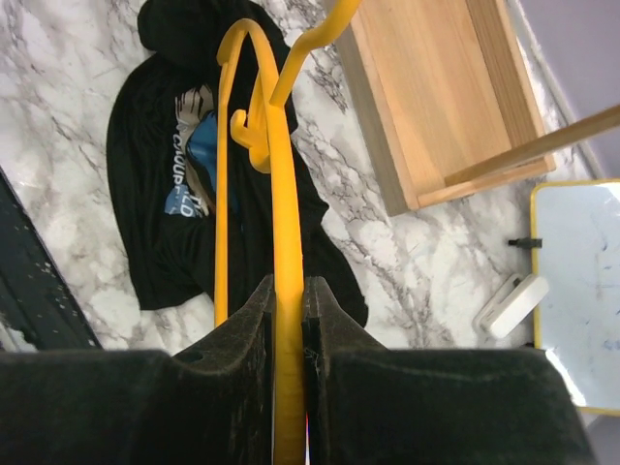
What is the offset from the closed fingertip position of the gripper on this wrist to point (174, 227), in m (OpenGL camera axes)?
(-0.130, 0.025, -0.231)

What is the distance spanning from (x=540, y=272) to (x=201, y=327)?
0.442 m

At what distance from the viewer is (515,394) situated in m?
0.032

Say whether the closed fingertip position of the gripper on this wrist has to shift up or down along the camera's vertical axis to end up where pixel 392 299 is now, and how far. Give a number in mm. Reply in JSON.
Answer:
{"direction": "down", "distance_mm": 65}

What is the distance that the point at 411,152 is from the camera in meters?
0.507

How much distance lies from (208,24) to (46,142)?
0.213 m

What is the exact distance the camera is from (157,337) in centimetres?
41.2

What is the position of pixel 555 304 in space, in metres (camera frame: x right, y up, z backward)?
(0.323, -0.093, -0.500)

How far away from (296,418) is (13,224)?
0.423 metres

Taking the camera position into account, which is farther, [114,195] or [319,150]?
[319,150]

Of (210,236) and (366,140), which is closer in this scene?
(210,236)

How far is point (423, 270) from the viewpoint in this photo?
1.643 ft

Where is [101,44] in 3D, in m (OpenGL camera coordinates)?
(-0.239, 0.215, -0.427)

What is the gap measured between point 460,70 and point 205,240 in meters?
0.432

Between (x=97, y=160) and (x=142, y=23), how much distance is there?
0.154 m

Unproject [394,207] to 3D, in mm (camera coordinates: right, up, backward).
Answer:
(103, 33, -474)

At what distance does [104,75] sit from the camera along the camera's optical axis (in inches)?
16.71

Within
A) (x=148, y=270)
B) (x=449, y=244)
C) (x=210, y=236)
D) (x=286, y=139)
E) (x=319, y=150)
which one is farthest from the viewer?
(x=449, y=244)

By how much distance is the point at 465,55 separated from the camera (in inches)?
21.54

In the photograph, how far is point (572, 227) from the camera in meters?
0.503

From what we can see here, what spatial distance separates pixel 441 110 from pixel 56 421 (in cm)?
56.7

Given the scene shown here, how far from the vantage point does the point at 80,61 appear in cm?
42.0

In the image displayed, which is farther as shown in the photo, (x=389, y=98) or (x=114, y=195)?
(x=389, y=98)

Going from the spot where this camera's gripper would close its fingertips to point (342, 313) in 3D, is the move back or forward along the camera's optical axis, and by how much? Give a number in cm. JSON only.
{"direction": "back", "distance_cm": 4.9}

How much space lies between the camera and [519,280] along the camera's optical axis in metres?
0.523

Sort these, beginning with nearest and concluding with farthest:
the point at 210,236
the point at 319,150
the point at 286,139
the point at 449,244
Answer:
the point at 286,139 < the point at 210,236 < the point at 319,150 < the point at 449,244

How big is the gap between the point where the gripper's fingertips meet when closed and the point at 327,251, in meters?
0.310
